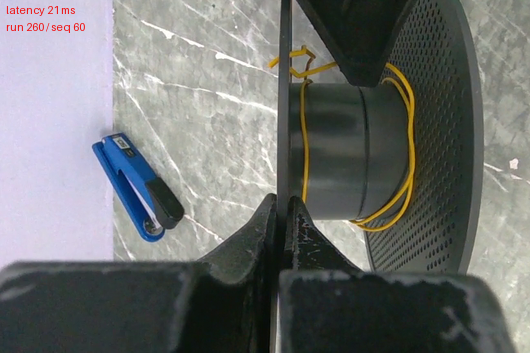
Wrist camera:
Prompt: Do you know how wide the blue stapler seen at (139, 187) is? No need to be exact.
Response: Roughly 59mm.

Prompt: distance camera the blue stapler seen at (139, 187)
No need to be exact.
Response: Depth: 453mm.

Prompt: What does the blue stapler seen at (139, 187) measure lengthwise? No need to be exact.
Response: About 141mm.

